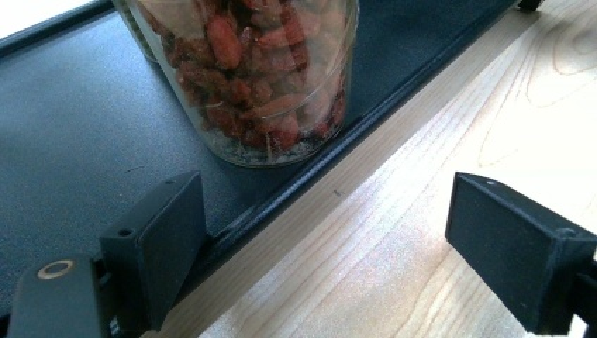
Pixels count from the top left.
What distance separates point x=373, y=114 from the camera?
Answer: Its depth is about 12.2 centimetres.
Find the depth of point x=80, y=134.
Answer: It's 14.1 centimetres away.
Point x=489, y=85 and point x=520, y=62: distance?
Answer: Approximately 2.5 centimetres.
